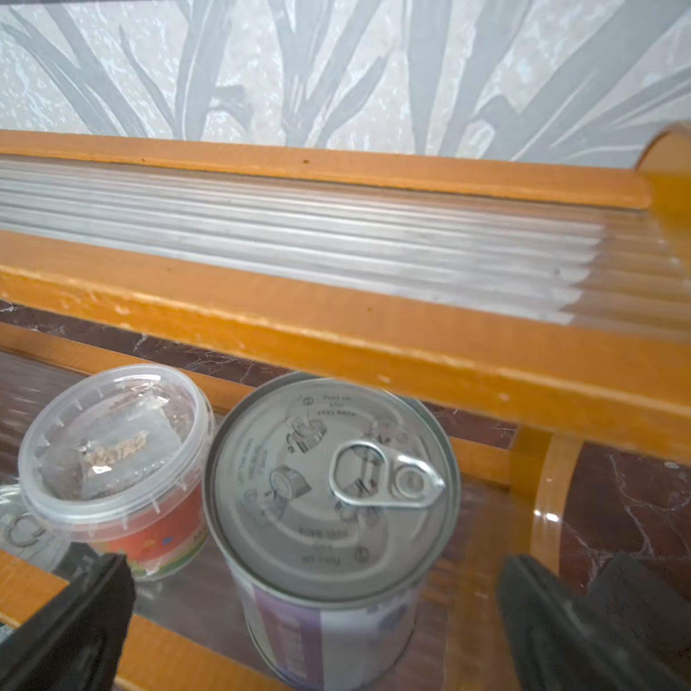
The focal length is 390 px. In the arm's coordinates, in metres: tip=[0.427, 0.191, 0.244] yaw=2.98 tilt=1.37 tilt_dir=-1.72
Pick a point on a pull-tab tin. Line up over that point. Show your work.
Pull-tab tin: pixel (333, 479)
Where the gripper would land: (316, 573)
Offset right in the picture ≈ 0.005 m
Offset up in the picture ≈ 0.023 m
Picture right, in the arm's axes = (cos(yaw), sin(yaw)) = (cos(2.98), sin(2.98)) = (-0.987, 0.161)
Picture up, in the arm's axes = (-sin(yaw), cos(yaw)) = (-0.161, -0.987)
Move = offset right × picture right + offset up × picture up = 0.005 × (-0.987, 0.161) + 0.023 × (-0.161, -0.987) = (-0.009, -0.022) m
Goal = tip + move = (0.427, 0.191) + (-0.009, -0.022) = (0.418, 0.169) m
Distance to move = √((-0.009)² + (-0.022)²) = 0.024 m
Lined up to begin with (within 0.02 m)? 0.024 ≥ 0.02, so no
